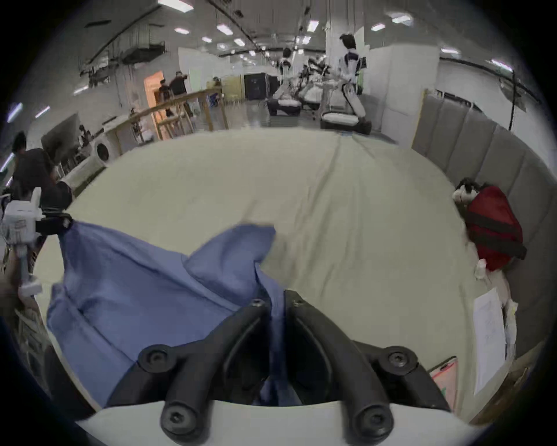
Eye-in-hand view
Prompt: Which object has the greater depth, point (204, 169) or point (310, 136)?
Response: point (310, 136)

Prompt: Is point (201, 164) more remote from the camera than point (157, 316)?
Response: Yep.

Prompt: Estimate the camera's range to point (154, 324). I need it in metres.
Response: 0.140

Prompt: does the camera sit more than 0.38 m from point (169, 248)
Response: Nope.

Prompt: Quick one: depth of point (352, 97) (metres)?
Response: 1.579

